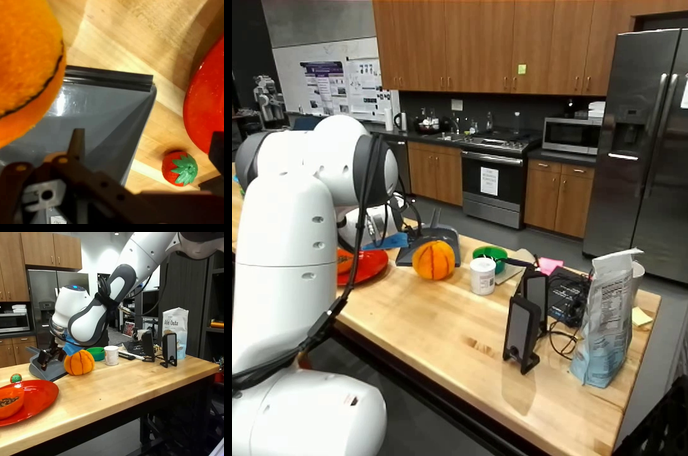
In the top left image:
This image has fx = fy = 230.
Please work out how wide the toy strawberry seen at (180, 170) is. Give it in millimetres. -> 43
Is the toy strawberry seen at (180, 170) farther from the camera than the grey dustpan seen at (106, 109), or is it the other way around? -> toy strawberry
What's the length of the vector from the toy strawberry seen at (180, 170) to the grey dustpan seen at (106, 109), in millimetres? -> 122
